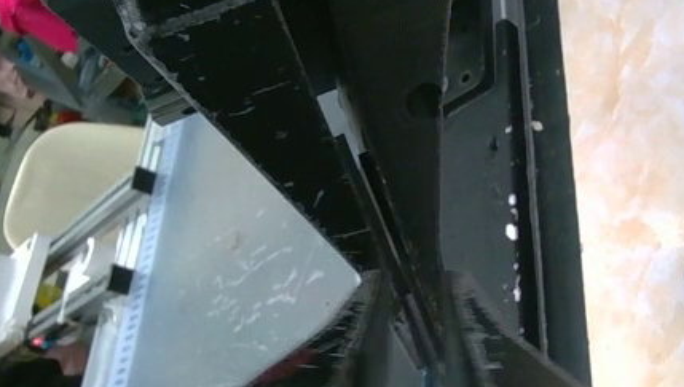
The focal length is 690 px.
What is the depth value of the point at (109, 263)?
That's 836 mm.
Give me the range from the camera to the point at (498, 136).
It's about 387 mm away.
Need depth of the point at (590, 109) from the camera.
Estimated at 339 mm.
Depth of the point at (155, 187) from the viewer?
Roughly 812 mm from the viewpoint.
